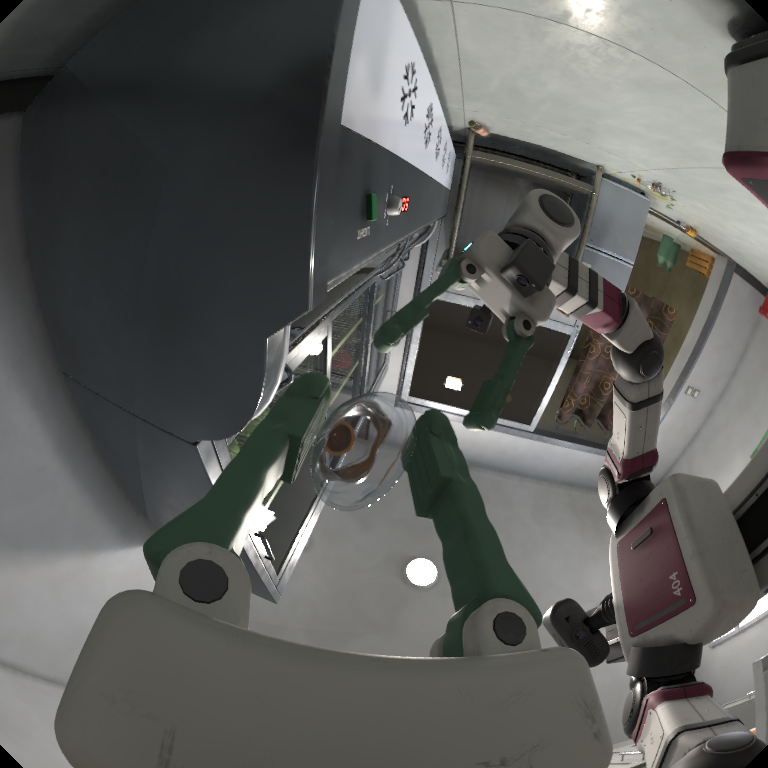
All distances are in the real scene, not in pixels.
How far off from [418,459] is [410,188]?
609 millimetres

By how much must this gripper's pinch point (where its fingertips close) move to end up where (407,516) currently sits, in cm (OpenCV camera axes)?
(20.2, 108.6, 234.6)

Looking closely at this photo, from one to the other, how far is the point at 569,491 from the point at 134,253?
142.42 inches

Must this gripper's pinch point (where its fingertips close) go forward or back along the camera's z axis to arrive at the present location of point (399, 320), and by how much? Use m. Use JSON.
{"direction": "forward", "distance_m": 0.074}

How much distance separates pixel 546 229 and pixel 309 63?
24.5cm

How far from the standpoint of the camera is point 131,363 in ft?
1.289

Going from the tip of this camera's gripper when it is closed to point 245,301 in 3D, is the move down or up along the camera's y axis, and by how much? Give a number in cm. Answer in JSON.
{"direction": "up", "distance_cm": 9.6}

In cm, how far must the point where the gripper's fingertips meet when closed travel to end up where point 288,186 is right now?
20.2

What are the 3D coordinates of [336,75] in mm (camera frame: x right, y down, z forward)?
(-37, -240, 162)

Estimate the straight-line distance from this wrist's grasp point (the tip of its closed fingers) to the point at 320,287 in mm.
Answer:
183

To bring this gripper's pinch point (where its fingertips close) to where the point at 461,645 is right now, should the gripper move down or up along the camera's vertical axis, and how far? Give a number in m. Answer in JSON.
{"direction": "down", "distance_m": 0.042}

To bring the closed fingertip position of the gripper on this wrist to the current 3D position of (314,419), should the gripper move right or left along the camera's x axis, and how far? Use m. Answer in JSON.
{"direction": "left", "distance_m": 0.017}

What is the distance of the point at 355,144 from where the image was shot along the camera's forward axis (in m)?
0.253

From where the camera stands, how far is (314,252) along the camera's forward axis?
0.243 meters

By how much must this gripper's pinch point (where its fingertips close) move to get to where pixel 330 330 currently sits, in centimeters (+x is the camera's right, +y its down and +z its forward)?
(-16.4, -18.7, 85.8)

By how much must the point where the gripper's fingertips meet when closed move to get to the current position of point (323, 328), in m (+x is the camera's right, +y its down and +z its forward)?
(-0.165, -0.174, 0.747)

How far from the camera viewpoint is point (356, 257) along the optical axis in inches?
14.31

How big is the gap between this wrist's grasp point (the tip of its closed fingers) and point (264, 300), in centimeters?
19.8

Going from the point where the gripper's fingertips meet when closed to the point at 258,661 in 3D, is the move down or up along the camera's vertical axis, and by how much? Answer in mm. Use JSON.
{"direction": "down", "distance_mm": 18}

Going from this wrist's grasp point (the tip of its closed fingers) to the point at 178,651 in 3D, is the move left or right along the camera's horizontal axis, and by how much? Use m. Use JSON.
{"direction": "left", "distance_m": 0.019}
